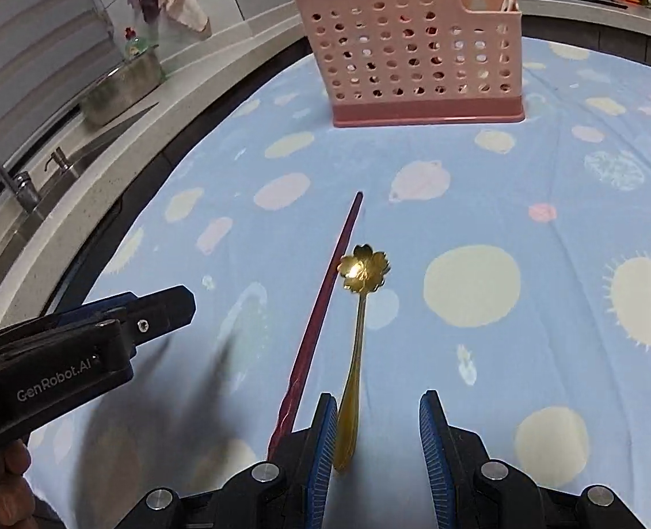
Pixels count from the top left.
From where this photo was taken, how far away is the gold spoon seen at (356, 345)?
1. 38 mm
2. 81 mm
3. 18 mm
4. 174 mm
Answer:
4. 174 mm
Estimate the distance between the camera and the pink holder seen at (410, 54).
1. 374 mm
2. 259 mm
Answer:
2. 259 mm
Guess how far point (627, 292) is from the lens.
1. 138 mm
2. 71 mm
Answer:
1. 138 mm
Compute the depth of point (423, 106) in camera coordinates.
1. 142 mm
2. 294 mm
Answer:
2. 294 mm
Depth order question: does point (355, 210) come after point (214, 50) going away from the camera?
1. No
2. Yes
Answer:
1. No
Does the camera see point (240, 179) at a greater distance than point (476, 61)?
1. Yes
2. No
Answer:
1. Yes
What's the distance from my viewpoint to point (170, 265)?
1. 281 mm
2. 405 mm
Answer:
1. 281 mm
